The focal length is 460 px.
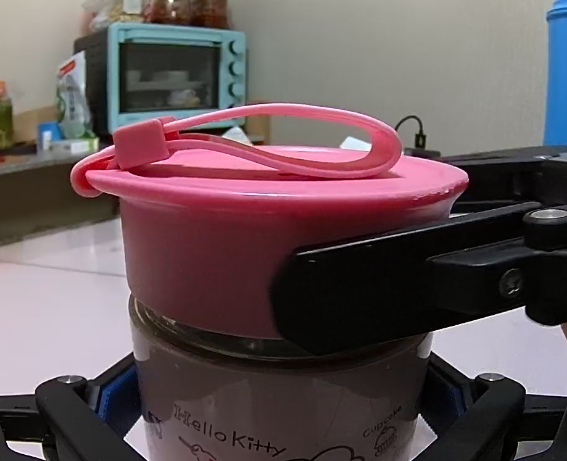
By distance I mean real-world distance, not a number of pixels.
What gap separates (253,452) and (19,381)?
224 millimetres

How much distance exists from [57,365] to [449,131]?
0.945 meters

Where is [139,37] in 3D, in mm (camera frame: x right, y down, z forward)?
(-362, -489, 1060)

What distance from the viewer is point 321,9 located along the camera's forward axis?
112.8 cm

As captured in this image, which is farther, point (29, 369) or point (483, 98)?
point (483, 98)

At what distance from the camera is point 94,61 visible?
1074 millimetres

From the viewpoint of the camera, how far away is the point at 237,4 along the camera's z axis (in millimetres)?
1303

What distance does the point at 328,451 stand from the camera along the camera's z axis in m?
0.089

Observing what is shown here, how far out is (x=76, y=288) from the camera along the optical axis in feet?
1.263

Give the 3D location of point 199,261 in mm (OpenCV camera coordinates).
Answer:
(-15, 5, 80)

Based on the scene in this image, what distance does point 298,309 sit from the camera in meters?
0.079

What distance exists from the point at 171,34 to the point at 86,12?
32.5cm

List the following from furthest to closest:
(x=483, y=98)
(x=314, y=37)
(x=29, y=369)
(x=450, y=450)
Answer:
(x=314, y=37) → (x=483, y=98) → (x=29, y=369) → (x=450, y=450)

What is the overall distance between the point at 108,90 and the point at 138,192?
3.598ft

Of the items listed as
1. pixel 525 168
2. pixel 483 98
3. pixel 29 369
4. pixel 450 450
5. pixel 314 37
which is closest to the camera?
pixel 450 450

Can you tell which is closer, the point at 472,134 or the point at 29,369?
the point at 29,369

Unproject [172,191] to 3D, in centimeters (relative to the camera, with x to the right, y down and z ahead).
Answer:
(-1.9, -0.7, 7.7)

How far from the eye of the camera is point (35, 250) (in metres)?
0.478

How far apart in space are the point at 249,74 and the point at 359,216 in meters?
1.340

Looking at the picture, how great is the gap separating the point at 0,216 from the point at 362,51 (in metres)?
1.037

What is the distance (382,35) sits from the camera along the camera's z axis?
103.7 cm

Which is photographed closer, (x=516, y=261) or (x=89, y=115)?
(x=516, y=261)

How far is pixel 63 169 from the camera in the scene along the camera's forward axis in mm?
1177
